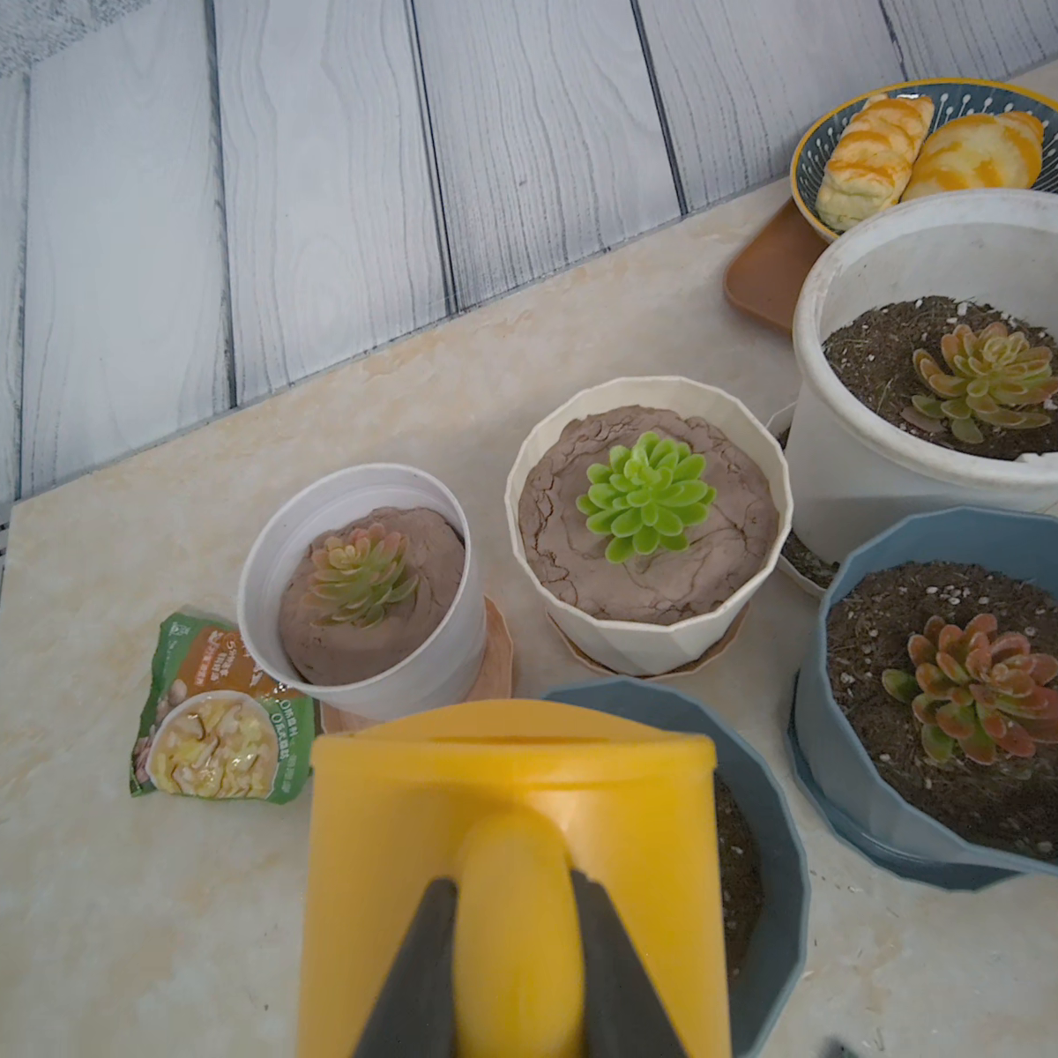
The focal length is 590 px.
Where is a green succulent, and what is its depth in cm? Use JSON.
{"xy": [650, 497], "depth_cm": 28.3}
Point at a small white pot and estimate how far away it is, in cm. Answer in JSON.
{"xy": [433, 677], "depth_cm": 30.9}
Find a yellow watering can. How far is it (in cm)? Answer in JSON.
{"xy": [515, 912], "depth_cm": 6.4}
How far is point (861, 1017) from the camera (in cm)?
28.8
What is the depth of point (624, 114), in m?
0.476
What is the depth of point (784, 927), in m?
0.222
